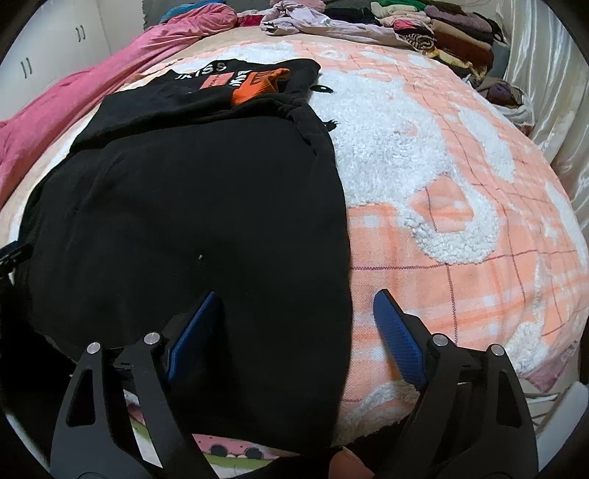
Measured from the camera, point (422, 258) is 12.1 cm away.
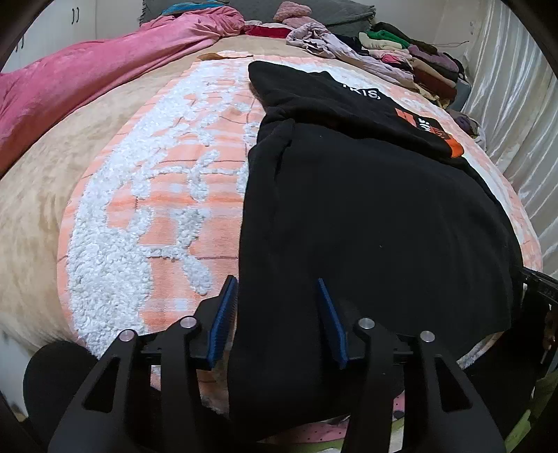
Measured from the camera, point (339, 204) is 13.4 cm away.
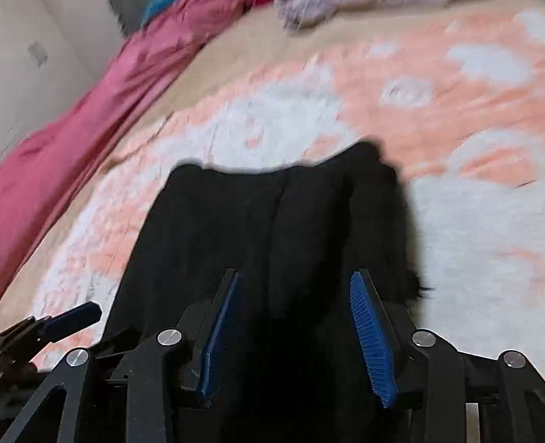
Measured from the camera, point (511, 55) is 26.7 cm away.
